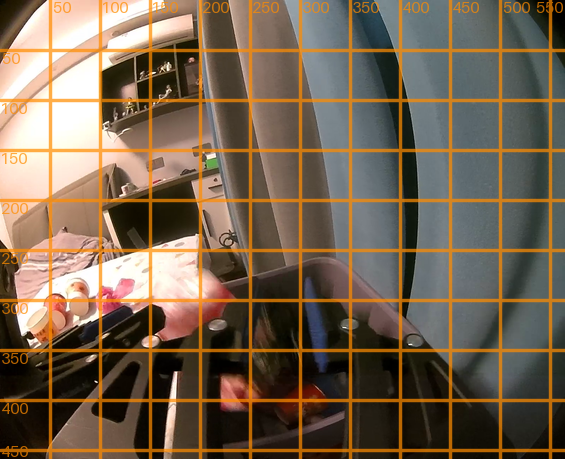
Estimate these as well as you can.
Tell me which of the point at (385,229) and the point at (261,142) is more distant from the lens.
The point at (261,142)

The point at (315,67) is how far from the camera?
21.1 centimetres

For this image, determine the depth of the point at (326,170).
29.8 centimetres

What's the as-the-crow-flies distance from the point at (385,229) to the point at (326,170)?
12.9 centimetres

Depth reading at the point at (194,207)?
145.6 centimetres

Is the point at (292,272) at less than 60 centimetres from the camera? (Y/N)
Y

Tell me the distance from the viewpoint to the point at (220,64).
33.4 centimetres

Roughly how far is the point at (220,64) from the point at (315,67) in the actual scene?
24.4 centimetres

